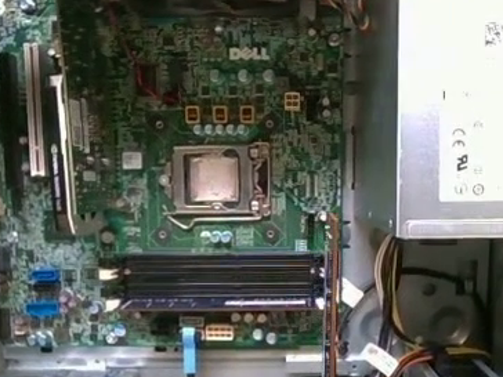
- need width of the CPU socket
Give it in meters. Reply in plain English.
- It's about 0.07 metres across.
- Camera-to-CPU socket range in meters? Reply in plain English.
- Estimated at 0.37 metres.
